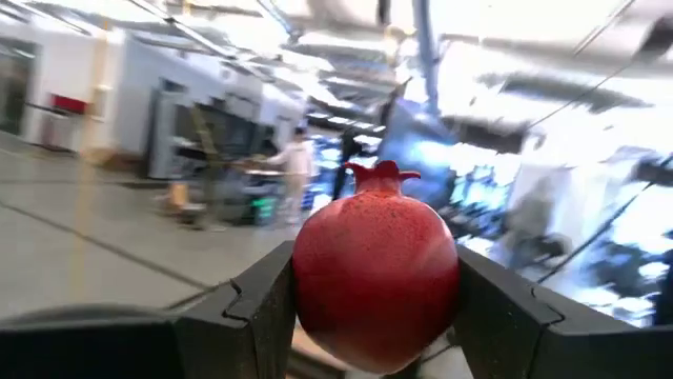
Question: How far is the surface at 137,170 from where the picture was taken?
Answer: Approximately 548.8 cm.

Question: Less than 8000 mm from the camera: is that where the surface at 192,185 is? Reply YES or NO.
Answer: YES.

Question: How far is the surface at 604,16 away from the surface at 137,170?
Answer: Approximately 647.6 cm.

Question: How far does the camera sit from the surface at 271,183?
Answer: Approximately 503.0 cm.

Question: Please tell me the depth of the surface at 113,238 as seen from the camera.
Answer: Approximately 326.3 cm.

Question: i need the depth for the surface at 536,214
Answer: Approximately 438.9 cm.

